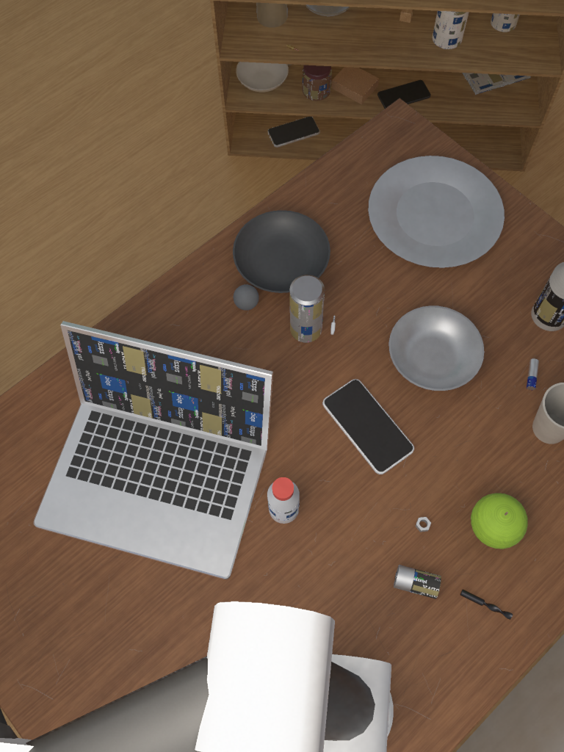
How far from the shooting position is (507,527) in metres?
1.091

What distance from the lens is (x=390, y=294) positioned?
132.6 centimetres

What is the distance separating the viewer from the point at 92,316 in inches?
85.01

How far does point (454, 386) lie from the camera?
121.7cm

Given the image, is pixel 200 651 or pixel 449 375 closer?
pixel 200 651

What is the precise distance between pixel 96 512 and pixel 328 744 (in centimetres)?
47.8

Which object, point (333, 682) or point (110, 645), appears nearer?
point (333, 682)

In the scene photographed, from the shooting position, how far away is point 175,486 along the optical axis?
1.181 meters

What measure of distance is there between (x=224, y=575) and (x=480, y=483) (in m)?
0.410

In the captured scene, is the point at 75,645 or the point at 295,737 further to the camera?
the point at 75,645

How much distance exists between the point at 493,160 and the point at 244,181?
0.751 m

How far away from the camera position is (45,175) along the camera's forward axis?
2361 millimetres

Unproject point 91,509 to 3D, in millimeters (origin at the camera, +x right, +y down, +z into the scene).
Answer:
(-285, 199, 1169)

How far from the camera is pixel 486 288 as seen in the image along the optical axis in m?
1.328

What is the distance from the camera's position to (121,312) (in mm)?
1319

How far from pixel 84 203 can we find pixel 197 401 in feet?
4.500

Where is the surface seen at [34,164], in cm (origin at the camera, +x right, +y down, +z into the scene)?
(-75.4, -64.2, 237.7)
